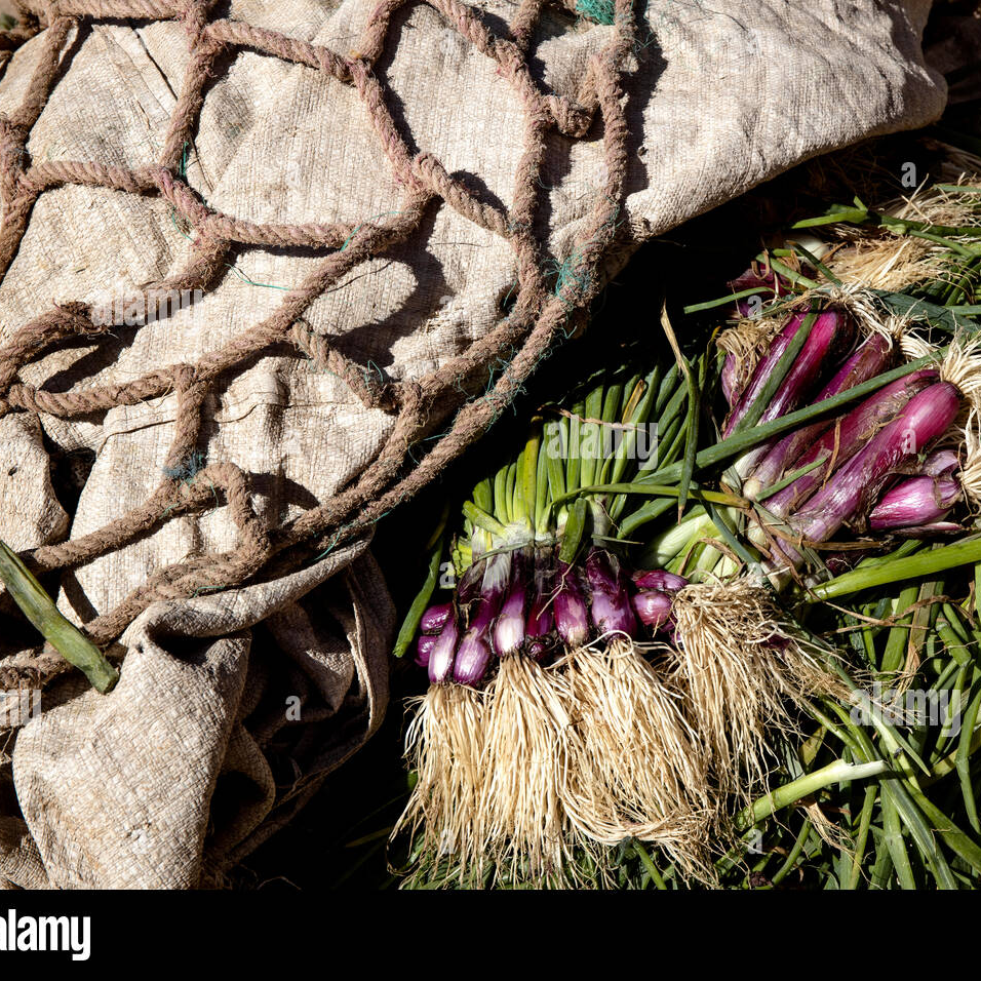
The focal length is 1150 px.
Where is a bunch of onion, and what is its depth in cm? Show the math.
Position in the image: (558, 658)
Edges: (535, 874), (594, 382)
Size in pixels = √((594 − 535)² + (874 − 382)²) = 496 px
Real size ≈ 28.2 cm
Depth = focal length × real size / size in pixels = 1150 × 28.2 / 496 = 65.4 cm
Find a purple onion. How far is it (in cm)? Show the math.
Position in the image: (848, 438)
Edges: (770, 509), (934, 368)
Size in pixels = √((934 − 770)² + (509 − 368)²) = 216 px
Real size ≈ 12.6 cm
Depth = focal length × real size / size in pixels = 1150 × 12.6 / 216 = 67.1 cm
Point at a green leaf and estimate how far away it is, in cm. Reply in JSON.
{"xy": [43, 613], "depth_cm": 57.1}
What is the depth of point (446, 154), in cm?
61.8
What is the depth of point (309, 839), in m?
0.680
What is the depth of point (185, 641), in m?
0.590
